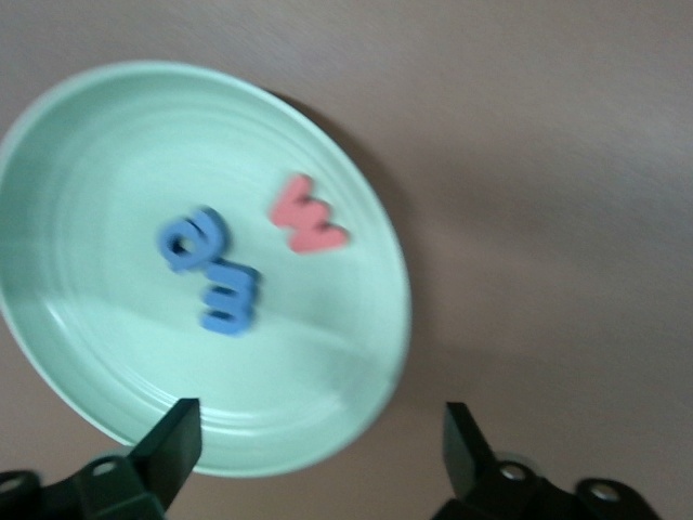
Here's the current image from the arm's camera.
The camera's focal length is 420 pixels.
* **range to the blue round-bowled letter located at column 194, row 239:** 20 cm.
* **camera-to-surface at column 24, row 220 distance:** 20 cm.
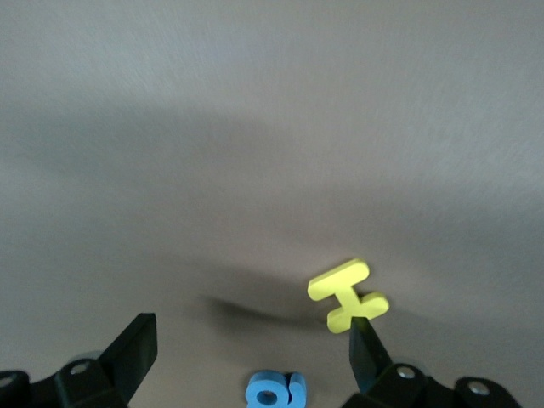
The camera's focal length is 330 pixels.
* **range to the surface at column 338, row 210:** 16 cm.
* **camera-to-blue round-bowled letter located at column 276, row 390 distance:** 18 cm.
